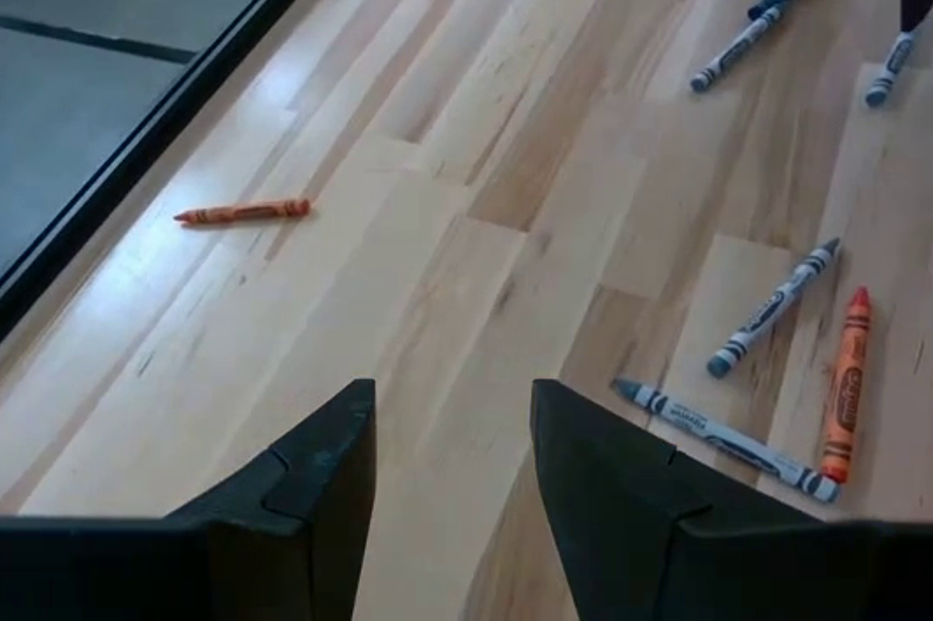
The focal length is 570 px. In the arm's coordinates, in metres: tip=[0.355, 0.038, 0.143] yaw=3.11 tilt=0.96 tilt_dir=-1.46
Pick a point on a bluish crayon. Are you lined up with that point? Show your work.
Bluish crayon: at (707, 428)
Going straight down, the gripper lands at: (511, 559)
Offset right in the image ≈ 0.087 m
Offset up in the image ≈ 0.046 m
Image right, in the arm's axes = (cos(yaw), sin(yaw)) = (cos(3.11), sin(3.11)) = (-1.000, 0.032)
Image up, in the arm's axes = (-sin(yaw), cos(yaw)) = (-0.032, -1.000)
Move = offset right * image right + offset up * image up = 0.087 * (-1.000, 0.032) + 0.046 * (-0.032, -1.000) = (-0.088, -0.043) m
New position = tip + move = (0.355, 0.038) + (-0.088, -0.043) = (0.267, -0.005) m
Length of the move = sqrt((-0.088)^2 + (-0.043)^2) = 0.098 m
Lined up (within 0.02 m)? 0.098 >= 0.02, so no
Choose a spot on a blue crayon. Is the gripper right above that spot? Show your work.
Blue crayon: at (730, 355)
Going straight down, the gripper lands at: (511, 559)
Offset right in the image ≈ 0.104 m
Offset up in the image ≈ 0.077 m
Image right, in the arm's axes = (cos(yaw), sin(yaw)) = (cos(3.11), sin(3.11)) = (-1.000, 0.032)
Image up, in the arm's axes = (-sin(yaw), cos(yaw)) = (-0.032, -1.000)
Move = offset right * image right + offset up * image up = 0.104 * (-1.000, 0.032) + 0.077 * (-0.032, -1.000) = (-0.106, -0.074) m
New position = tip + move = (0.355, 0.038) + (-0.106, -0.074) = (0.249, -0.036) m
Length of the move = sqrt((-0.106)^2 + (-0.074)^2) = 0.129 m
Lined up (within 0.02 m)? 0.129 >= 0.02, so no
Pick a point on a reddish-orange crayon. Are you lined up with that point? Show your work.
Reddish-orange crayon: at (844, 400)
Going straight down, the gripper lands at: (511, 559)
Offset right in the image ≈ 0.141 m
Offset up in the image ≈ 0.052 m
Image right, in the arm's axes = (cos(yaw), sin(yaw)) = (cos(3.11), sin(3.11)) = (-1.000, 0.032)
Image up, in the arm's axes = (-sin(yaw), cos(yaw)) = (-0.032, -1.000)
Move = offset right * image right + offset up * image up = 0.141 * (-1.000, 0.032) + 0.052 * (-0.032, -1.000) = (-0.143, -0.047) m
New position = tip + move = (0.355, 0.038) + (-0.143, -0.047) = (0.212, -0.009) m
Length of the move = sqrt((-0.143)^2 + (-0.047)^2) = 0.151 m
Lined up (within 0.02 m)? 0.151 >= 0.02, so no
